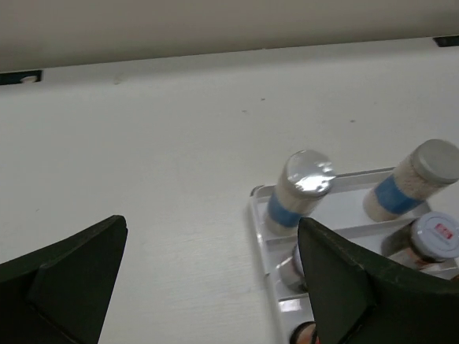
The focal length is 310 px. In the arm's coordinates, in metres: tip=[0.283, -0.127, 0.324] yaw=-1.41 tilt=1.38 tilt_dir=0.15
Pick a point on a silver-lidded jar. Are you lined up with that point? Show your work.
Silver-lidded jar: at (307, 177)
Where the gripper would land if it went straight down: (205, 309)
Offset right in the image ≈ 0.109 m
Offset up in the image ≈ 0.119 m
Image right, in the arm's axes = (cos(yaw), sin(yaw)) = (cos(-1.41), sin(-1.41)) = (0.160, -0.987)
Image up, in the arm's axes = (-sin(yaw), cos(yaw)) = (0.987, 0.160)
Move = offset right · image right + offset up · image up = 0.109 · (0.160, -0.987) + 0.119 · (0.987, 0.160) = (0.135, -0.089) m
Target = tip + move = (0.283, -0.127) + (0.135, -0.089) = (0.418, -0.216) m
Length of the move = √(0.135² + (-0.089)²) = 0.162 m
Lined up (within 0.02 m)? 0.162 ≥ 0.02, so no
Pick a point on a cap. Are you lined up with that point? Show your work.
Cap: at (438, 160)
Where the gripper would land if it went straight down: (205, 309)
Offset right in the image ≈ 0.272 m
Offset up in the image ≈ 0.147 m
Image right, in the arm's axes = (cos(yaw), sin(yaw)) = (cos(-1.41), sin(-1.41)) = (0.160, -0.987)
Image up, in the arm's axes = (-sin(yaw), cos(yaw)) = (0.987, 0.160)
Move = offset right · image right + offset up · image up = 0.272 · (0.160, -0.987) + 0.147 · (0.987, 0.160) = (0.189, -0.245) m
Target = tip + move = (0.283, -0.127) + (0.189, -0.245) = (0.472, -0.372) m
Length of the move = √(0.189² + (-0.245)²) = 0.309 m
Lined up (within 0.02 m)? 0.309 ≥ 0.02, so no
